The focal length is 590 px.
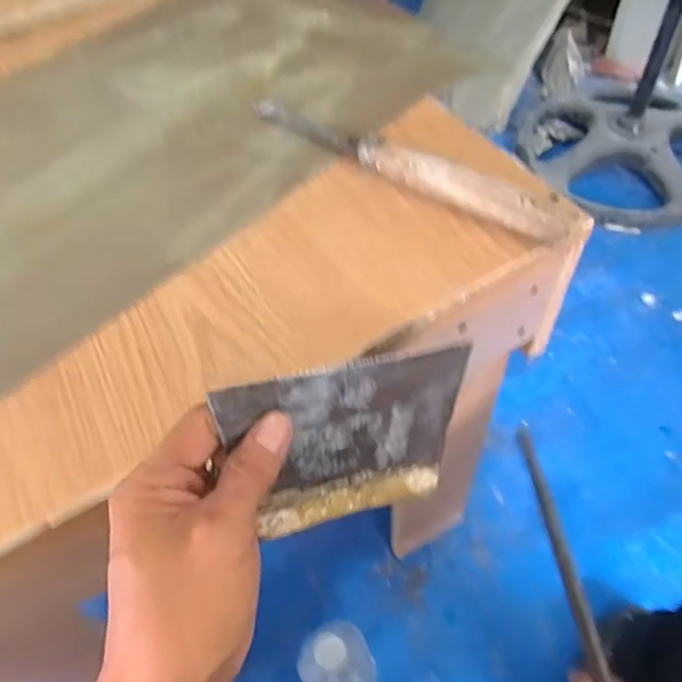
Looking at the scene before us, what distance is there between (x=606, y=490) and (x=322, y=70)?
0.745 m

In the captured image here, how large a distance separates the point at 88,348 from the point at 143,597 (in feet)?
0.593

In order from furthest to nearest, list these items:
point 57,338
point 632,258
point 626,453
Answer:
point 632,258, point 626,453, point 57,338

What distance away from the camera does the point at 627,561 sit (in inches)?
33.82

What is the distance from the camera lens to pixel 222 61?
548mm

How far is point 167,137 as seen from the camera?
0.486m

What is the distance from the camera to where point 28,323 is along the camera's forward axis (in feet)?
1.264

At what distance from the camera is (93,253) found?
16.44 inches

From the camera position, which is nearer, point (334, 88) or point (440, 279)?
point (440, 279)

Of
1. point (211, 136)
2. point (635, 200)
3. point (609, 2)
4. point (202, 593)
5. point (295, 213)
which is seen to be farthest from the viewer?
point (609, 2)

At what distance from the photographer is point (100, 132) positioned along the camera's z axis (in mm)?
497

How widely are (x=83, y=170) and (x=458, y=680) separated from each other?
759mm

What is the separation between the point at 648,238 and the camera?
1220 millimetres

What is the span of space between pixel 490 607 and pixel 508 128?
1.128 m

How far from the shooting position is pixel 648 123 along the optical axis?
52.19 inches

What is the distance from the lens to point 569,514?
88.9 centimetres

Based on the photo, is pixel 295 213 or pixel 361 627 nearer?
pixel 295 213

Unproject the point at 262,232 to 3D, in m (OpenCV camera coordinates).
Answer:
(-0.056, -0.077, 0.421)

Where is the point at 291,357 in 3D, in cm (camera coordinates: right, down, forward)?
(-3.0, 1.0, 35.5)

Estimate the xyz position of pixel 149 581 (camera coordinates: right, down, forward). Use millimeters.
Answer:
(-80, 100, 243)

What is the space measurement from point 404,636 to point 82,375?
0.654 meters

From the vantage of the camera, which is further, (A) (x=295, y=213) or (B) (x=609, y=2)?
(B) (x=609, y=2)

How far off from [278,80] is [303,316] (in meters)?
0.259
